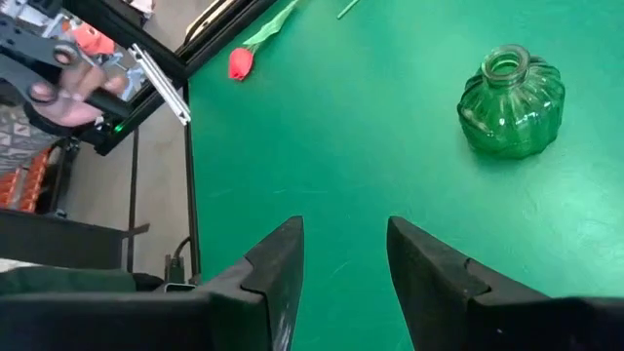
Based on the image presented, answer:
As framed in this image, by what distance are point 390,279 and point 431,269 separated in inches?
8.11

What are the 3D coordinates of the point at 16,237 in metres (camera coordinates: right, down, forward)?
(-1.585, 0.311, 1.652)

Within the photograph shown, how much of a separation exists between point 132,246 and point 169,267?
1.948 metres

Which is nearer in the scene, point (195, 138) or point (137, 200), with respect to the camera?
point (195, 138)

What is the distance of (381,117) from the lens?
0.328 metres

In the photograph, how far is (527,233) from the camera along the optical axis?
223 millimetres

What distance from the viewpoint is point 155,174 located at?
7.098 ft

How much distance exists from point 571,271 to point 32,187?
3.562 meters

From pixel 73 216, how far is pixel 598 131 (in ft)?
11.001

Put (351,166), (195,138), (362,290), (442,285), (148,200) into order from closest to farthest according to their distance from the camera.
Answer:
(442,285), (362,290), (351,166), (195,138), (148,200)

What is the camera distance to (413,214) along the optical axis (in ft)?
0.896

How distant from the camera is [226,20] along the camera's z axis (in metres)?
0.573

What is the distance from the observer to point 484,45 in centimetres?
29.3

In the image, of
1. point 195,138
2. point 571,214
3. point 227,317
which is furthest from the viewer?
point 195,138

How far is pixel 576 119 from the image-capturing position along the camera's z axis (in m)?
0.232

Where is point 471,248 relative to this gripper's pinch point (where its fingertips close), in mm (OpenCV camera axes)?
(107, 35, 130)

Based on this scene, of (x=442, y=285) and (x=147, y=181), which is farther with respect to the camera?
(x=147, y=181)

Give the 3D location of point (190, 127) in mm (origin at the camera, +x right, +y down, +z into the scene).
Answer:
(-214, -87, 537)

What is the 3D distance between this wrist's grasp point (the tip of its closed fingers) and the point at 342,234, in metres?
0.198

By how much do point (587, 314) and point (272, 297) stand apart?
1.91 inches

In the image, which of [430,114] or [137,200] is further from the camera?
[137,200]

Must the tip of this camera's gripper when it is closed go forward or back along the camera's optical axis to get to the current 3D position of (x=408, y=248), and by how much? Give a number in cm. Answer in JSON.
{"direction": "back", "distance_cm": 2.5}

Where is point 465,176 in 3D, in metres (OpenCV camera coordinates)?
(0.123, -0.001, 0.261)

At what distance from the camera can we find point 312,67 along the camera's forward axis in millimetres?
415

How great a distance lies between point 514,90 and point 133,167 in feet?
8.732

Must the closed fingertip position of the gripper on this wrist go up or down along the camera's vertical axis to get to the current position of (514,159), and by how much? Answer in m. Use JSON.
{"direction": "up", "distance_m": 0.033}

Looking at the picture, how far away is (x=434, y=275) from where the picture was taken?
0.070m
